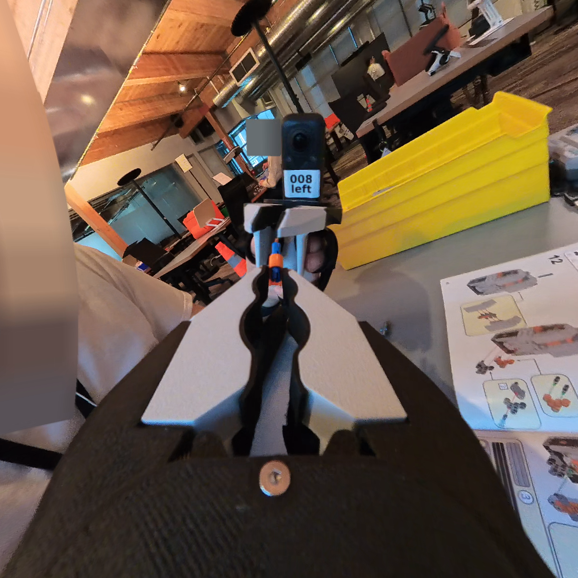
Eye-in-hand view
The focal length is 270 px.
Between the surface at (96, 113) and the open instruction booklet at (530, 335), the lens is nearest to the open instruction booklet at (530, 335).
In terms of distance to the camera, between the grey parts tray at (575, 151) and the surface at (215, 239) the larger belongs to the surface at (215, 239).
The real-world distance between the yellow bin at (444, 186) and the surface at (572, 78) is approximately 3544 millimetres.
